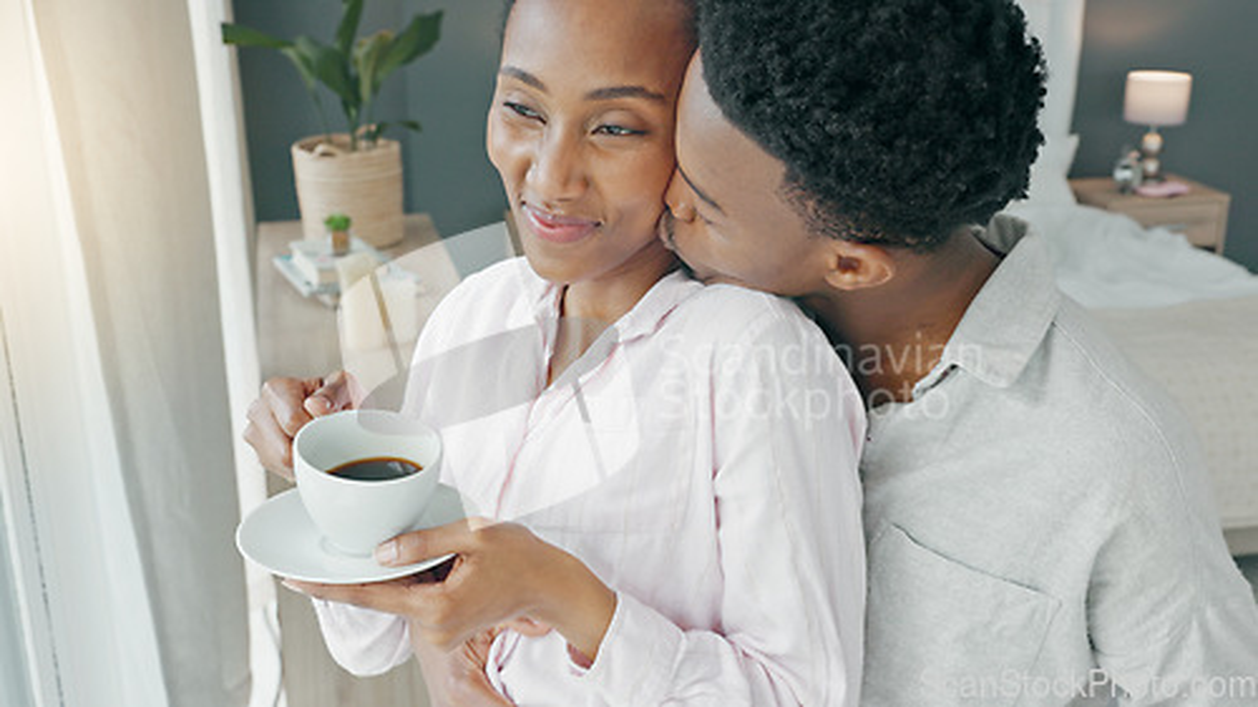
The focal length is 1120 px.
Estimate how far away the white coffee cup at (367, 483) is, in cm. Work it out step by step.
Opposite edges: (294, 478), (440, 478)
Physical span ≈ 9.2 cm
Span in pixels = 440 - 294 = 146 px
Distance from the camera = focal length · physical span / span in pixels = 1120 · 9.2 / 146 = 70.6 cm
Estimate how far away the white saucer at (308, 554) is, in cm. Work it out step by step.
Opposite edges: (240, 523), (462, 518)
Physical span ≈ 14.2 cm
Span in pixels = √((462 - 240)² + (523 - 518)²) = 222 px
Distance from the camera = focal length · physical span / span in pixels = 1120 · 14.2 / 222 = 71.6 cm
